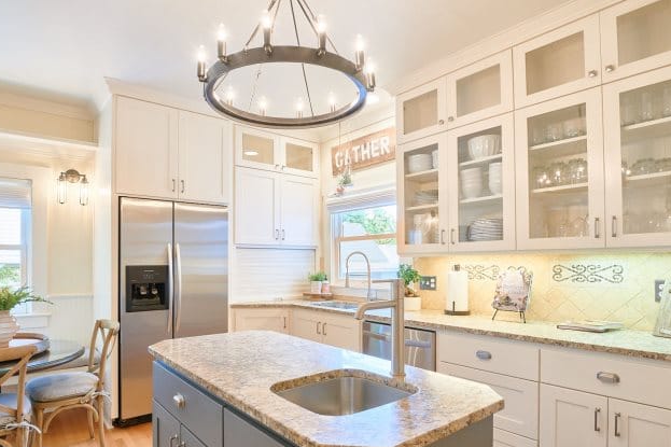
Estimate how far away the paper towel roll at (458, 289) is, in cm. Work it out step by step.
Edge pixels: (457, 263), (456, 314)
Actual size ≈ 36.0 cm
Size in pixels = √((457 − 456)² + (314 − 263)²) = 51 px
Focal length ≈ 400 px
Distance = focal length × actual size / size in pixels = 400 × 36.0 / 51 = 282.4 cm
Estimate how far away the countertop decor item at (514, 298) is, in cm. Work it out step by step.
Edge pixels: (525, 268), (491, 320)
Actual size ≈ 39.0 cm
Size in pixels = √((525 − 491)² + (320 − 268)²) = 62 px
Distance = focal length × actual size / size in pixels = 400 × 39.0 / 62 = 251.6 cm
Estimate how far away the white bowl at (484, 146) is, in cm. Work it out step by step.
Edge pixels: (467, 146), (500, 146)
Actual size ≈ 22.0 cm
Size in pixels = 500 − 467 = 33 px
Distance = focal length × actual size / size in pixels = 400 × 22.0 / 33 = 266.7 cm
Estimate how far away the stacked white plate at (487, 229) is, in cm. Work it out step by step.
Edge pixels: (467, 230), (502, 228)
Actual size ≈ 24.0 cm
Size in pixels = √((502 − 467)² + (230 − 228)²) = 35 px
Distance = focal length × actual size / size in pixels = 400 × 24.0 / 35 = 274.3 cm
